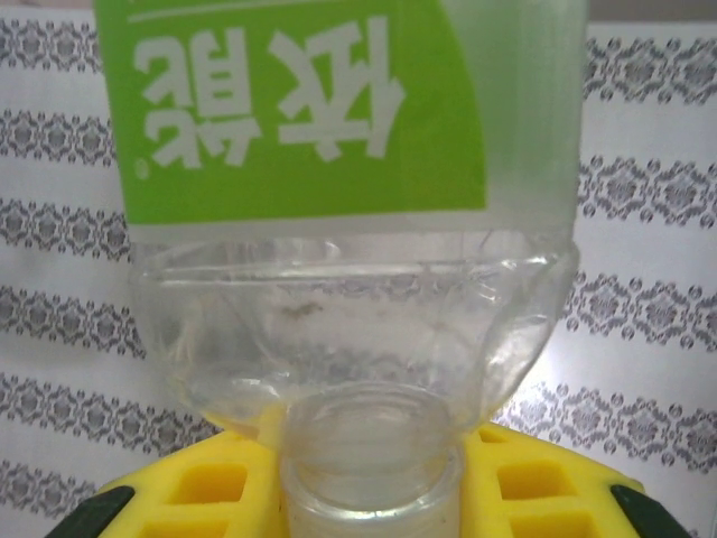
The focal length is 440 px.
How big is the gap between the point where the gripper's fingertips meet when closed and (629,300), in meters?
0.51

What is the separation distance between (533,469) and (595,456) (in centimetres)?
54.0

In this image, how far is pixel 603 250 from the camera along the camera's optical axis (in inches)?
19.93

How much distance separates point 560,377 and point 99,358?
24.98 inches

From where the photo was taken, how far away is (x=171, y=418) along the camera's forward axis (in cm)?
62.3

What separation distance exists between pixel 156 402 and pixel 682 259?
69.7 centimetres

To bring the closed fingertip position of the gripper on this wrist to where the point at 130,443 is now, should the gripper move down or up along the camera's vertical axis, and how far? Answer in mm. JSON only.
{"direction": "down", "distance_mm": 212}

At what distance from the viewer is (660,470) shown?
49.4 cm

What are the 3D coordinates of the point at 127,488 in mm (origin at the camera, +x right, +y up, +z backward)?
(-33, -31, -63)

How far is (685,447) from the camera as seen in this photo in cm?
48.8

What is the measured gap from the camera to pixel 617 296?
503 mm

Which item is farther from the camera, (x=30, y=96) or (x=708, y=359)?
(x=30, y=96)

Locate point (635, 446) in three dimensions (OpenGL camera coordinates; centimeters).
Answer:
(31.7, -19.8, -49.9)

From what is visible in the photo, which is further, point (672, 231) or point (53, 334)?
point (53, 334)

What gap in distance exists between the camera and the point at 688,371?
48.7 centimetres

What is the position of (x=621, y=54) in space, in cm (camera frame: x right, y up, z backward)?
(30.1, 25.2, -50.0)

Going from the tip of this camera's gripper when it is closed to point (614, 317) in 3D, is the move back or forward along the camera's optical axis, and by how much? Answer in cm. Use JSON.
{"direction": "forward", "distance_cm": 41.1}

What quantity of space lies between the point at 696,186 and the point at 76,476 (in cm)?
91.0

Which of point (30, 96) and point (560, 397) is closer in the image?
point (560, 397)

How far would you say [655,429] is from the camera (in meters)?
0.49

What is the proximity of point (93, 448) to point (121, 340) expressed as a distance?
171 mm

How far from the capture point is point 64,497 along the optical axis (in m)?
0.66

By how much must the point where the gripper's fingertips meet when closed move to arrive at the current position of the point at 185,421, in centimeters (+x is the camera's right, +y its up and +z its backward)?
(-24.6, -17.4, -52.6)

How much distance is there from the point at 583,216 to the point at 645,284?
0.10 m

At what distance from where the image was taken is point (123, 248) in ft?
2.08
